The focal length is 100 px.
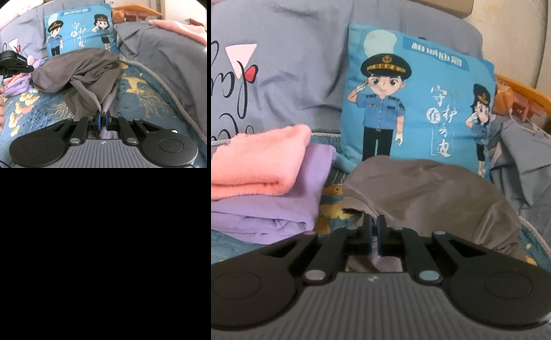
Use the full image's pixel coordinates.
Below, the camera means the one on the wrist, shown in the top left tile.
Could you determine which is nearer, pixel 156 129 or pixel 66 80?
pixel 156 129

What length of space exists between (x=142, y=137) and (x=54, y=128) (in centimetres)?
7.0

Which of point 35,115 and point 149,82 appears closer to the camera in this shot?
point 35,115

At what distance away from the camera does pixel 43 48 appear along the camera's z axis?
477mm

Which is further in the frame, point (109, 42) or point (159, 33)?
point (109, 42)

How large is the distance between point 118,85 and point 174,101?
0.170 meters

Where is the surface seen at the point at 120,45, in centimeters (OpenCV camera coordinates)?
(8.8, -24.0, 46.8)

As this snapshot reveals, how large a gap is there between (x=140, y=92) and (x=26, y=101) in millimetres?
366

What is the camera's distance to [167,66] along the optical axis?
8.92 inches

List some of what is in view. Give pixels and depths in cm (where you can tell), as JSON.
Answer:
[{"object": "grey-blue quilt", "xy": [161, 54], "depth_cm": 23.8}, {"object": "pink cloth", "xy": [181, 31]}, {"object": "floral bedspread", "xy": [135, 90], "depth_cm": 25.6}]

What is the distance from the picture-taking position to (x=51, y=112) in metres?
0.214

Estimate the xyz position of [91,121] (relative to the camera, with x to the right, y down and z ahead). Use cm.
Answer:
(-1.2, 3.2, 9.3)

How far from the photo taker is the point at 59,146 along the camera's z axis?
1.79 inches

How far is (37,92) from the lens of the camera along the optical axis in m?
0.284

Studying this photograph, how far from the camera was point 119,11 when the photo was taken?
435mm

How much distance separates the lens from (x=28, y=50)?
17.67 inches

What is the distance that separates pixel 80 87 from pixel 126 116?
11.6cm

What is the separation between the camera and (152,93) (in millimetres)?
249
